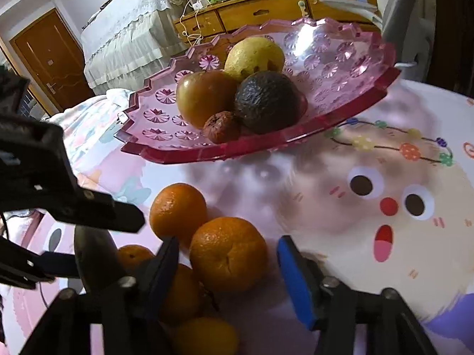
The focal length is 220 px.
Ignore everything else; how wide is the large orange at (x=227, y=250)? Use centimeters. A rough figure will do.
4

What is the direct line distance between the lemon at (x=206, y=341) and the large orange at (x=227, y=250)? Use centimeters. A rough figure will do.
5

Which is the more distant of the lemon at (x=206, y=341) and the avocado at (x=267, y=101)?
avocado

